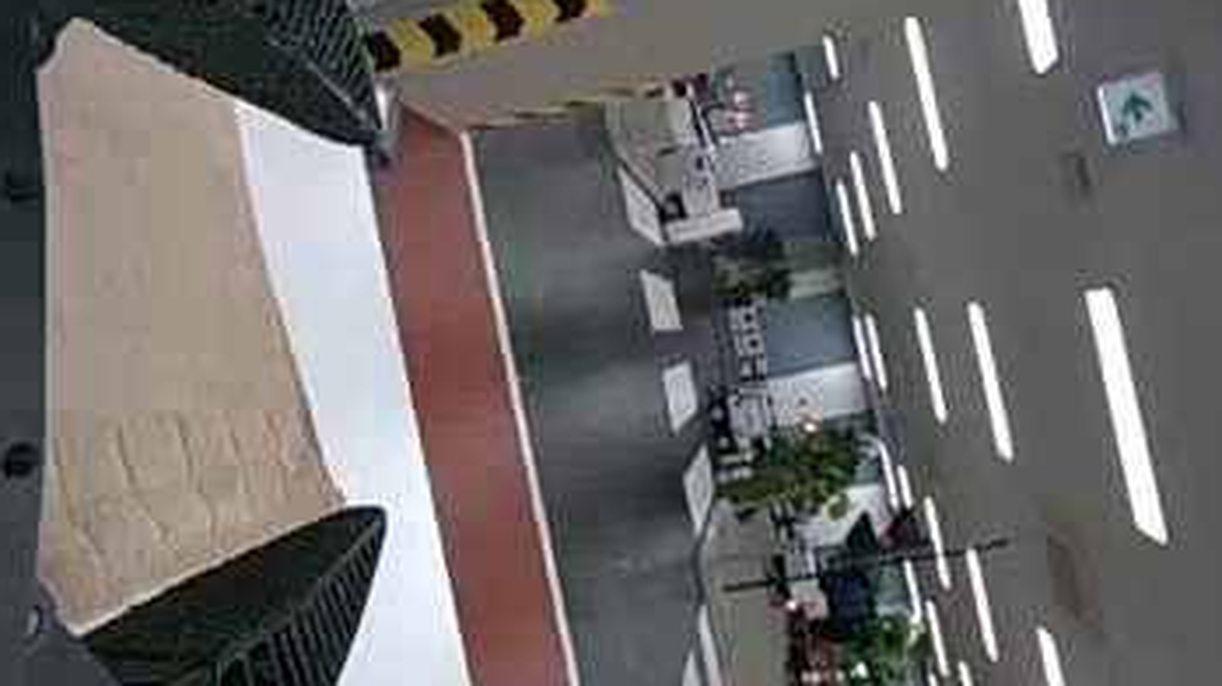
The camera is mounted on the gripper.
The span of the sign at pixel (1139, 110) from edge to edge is 0.22 meters.
